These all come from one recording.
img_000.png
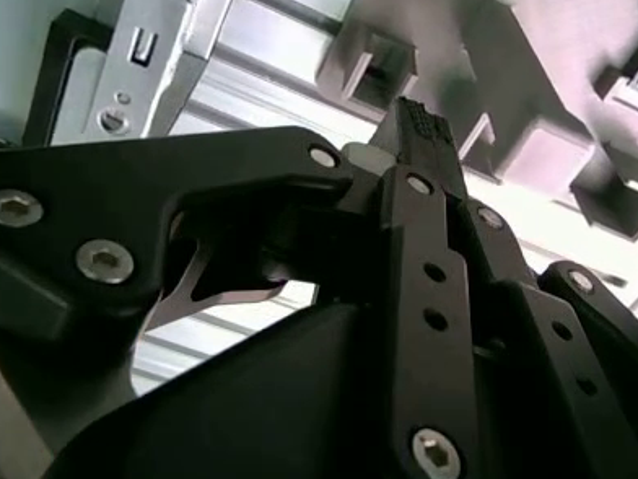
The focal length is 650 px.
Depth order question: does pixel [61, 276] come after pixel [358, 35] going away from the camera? no
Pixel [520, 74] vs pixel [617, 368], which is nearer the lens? pixel [617, 368]
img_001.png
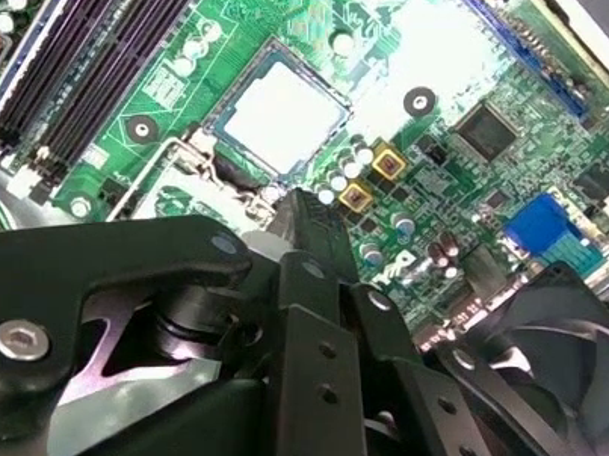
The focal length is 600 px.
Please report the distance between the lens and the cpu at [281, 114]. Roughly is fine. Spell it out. nine inches
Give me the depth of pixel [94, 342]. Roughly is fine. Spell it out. four inches
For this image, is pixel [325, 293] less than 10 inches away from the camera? yes
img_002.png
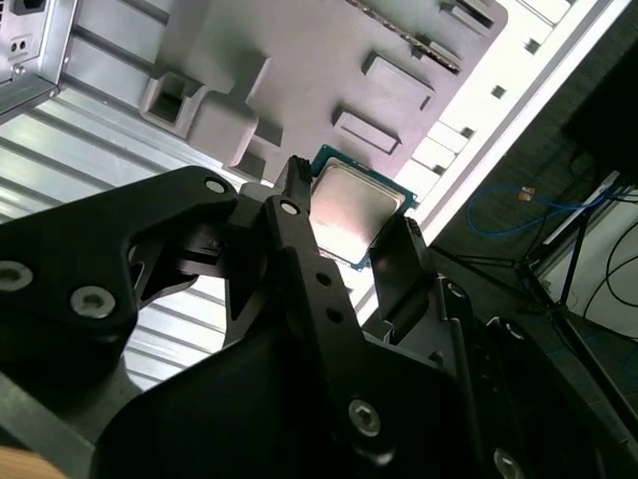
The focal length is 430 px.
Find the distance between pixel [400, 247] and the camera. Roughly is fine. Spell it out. six inches
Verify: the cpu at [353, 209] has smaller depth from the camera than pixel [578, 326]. yes
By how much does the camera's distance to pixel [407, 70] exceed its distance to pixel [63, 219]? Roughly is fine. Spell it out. ten inches
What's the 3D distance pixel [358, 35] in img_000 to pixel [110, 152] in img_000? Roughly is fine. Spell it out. ten inches
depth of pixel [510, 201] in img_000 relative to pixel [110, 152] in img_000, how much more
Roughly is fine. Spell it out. twelve inches
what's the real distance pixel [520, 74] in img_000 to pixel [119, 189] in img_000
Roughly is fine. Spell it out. eight inches
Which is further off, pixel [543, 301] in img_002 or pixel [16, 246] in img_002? pixel [543, 301] in img_002
